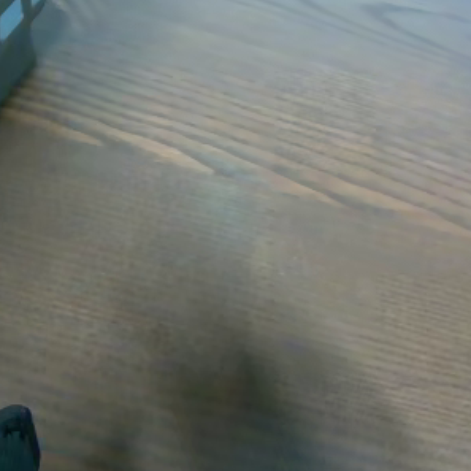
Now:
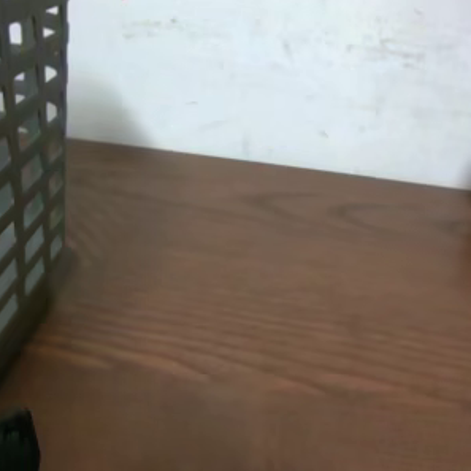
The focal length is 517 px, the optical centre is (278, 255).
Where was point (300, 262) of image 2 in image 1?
[326, 61]
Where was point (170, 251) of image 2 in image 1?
[176, 27]
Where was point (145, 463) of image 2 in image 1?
[137, 250]
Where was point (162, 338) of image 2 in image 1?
[162, 122]
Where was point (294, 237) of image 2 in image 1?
[321, 32]
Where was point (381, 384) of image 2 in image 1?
[401, 203]
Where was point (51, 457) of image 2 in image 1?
[33, 231]
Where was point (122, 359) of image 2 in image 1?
[116, 138]
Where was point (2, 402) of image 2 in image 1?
out of view
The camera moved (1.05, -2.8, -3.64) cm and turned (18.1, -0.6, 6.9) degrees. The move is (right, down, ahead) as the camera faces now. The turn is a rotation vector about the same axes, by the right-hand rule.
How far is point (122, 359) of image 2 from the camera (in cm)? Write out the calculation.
Same point in image 1: (116, 138)
Lens distortion: small
Without the rotation = (116, 138) rotated by (-18.1, 0.6, -6.9) degrees = (121, 323)
Shift in y = 323 - 359 = -36 px
Pixels from centre = 323 - 255 = 68 px
Depth = (focal length * move down - pixels from centre * move ahead) / shift = (517 * (-2.8) - 68 * (-3.64)) / (-36) = (-1447.6 - (-247.52)) / (-36) = -1200.08 / (-36) = 33.3 cm
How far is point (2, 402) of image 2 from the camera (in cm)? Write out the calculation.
Same point in image 1: out of view, so can't triangulate
Depth by eye ≈ 28.6 cm
